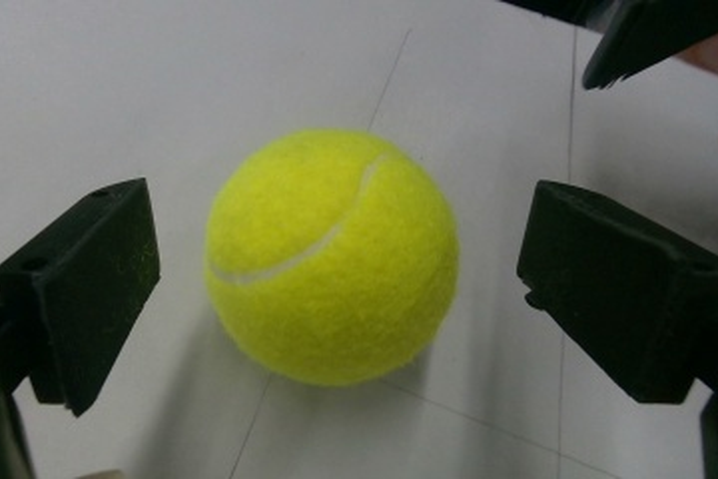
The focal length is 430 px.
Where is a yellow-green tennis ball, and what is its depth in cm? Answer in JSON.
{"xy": [334, 244], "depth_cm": 8.7}
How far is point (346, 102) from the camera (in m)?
0.202
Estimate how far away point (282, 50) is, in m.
0.214
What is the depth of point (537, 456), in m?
0.133
